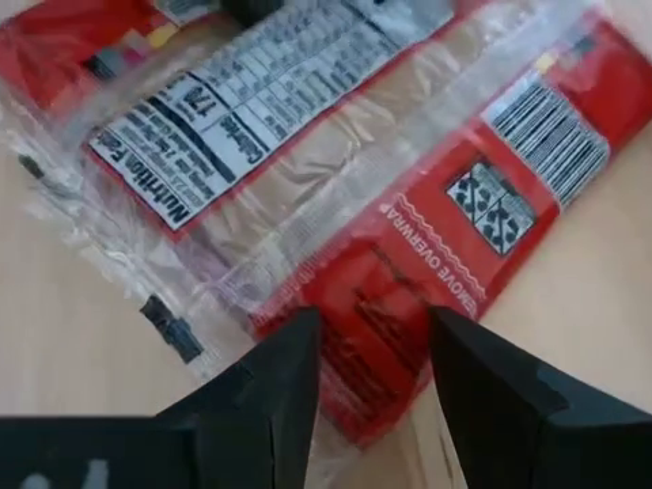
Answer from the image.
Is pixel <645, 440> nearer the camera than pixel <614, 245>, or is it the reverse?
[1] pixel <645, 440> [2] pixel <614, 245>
1
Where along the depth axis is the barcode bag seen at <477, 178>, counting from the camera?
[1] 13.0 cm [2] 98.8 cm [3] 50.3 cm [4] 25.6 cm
1
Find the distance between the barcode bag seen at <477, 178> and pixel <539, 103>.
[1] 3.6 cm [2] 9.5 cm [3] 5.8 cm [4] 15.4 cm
1
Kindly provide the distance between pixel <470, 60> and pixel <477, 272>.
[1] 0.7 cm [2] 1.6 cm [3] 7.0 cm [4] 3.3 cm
3
